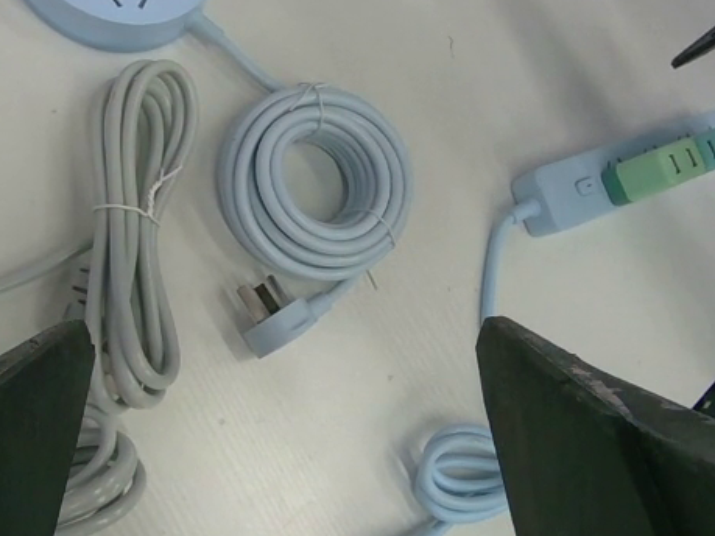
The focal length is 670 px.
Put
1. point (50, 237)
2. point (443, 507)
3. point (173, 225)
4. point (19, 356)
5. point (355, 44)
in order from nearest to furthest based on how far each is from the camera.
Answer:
1. point (19, 356)
2. point (50, 237)
3. point (173, 225)
4. point (443, 507)
5. point (355, 44)

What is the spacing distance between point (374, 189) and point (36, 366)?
0.269 metres

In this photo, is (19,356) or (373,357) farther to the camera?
(373,357)

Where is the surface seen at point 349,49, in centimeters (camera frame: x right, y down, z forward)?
(-0.6, -13.9, 42.4)

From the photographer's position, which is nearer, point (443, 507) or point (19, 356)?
point (19, 356)

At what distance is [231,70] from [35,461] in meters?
0.307

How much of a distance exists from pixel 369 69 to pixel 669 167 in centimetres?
20.3

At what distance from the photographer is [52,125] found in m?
0.323

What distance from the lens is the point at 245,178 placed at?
336mm

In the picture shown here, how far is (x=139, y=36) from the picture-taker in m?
0.339

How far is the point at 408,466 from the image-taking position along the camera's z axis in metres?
0.384

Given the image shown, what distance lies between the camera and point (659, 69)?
0.574 metres

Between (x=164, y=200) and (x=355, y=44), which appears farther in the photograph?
(x=355, y=44)

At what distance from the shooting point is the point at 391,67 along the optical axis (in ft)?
1.432

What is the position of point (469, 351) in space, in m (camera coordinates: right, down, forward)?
(0.067, 0.050, 0.420)

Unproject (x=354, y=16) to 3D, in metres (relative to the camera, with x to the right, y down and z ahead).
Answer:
(-0.003, -0.163, 0.431)

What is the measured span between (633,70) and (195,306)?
413 millimetres

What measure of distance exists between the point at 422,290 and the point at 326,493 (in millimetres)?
131

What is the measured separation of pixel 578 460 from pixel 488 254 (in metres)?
0.346

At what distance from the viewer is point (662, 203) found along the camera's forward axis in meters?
0.538

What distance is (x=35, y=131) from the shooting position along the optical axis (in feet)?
1.044

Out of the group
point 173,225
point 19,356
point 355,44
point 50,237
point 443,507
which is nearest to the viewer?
point 19,356

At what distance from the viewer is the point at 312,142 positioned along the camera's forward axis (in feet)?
1.265
